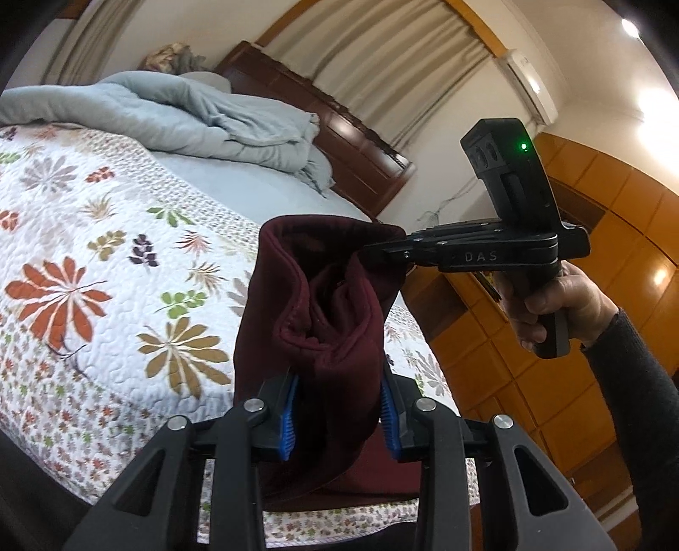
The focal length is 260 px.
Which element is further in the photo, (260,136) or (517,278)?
(260,136)

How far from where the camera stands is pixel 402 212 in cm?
220.0

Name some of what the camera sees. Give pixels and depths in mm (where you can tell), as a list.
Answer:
- grey-blue blanket (204, 115): 805 mm
- dark red pants (323, 305)
- wooden headboard (348, 140): 1743 mm

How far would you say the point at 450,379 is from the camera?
1.65 meters

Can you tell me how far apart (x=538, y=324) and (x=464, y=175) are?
238.4 cm

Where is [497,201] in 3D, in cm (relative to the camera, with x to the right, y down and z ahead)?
(13.1, -7.3, 18.0)

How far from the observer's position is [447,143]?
6.083 feet

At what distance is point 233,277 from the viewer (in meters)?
0.51

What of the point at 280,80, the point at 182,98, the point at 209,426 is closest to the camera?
the point at 209,426

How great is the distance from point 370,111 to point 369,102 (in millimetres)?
73

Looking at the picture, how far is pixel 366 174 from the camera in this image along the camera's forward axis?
187.9cm

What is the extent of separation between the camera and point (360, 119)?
5.389ft

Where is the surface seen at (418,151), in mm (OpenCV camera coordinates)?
(652, -1137, 1879)

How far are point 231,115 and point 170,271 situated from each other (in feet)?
3.07

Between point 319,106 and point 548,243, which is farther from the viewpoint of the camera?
point 319,106

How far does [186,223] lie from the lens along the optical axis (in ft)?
1.73

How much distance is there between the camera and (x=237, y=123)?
2.988ft

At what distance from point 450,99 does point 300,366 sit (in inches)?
93.13
